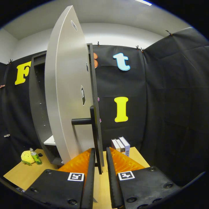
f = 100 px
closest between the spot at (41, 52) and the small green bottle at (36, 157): small green bottle at (36, 157)
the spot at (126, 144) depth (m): 0.533
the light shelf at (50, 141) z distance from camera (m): 0.459
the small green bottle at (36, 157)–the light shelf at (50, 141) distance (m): 0.330
